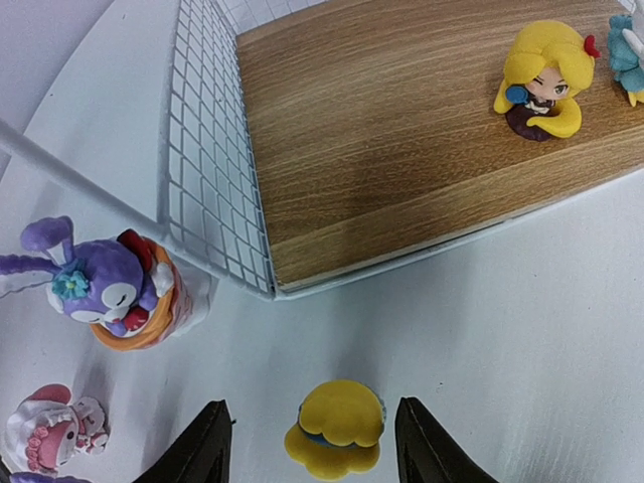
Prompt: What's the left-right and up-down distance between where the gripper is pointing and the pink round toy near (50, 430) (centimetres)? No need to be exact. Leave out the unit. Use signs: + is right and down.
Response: [-13, 5]

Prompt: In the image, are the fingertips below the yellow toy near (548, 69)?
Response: yes

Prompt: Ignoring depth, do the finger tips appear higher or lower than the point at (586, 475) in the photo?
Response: higher

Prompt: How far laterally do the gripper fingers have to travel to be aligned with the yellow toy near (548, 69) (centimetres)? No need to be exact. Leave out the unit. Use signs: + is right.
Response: 9

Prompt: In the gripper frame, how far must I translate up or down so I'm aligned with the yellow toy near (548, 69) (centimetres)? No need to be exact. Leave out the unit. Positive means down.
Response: -10

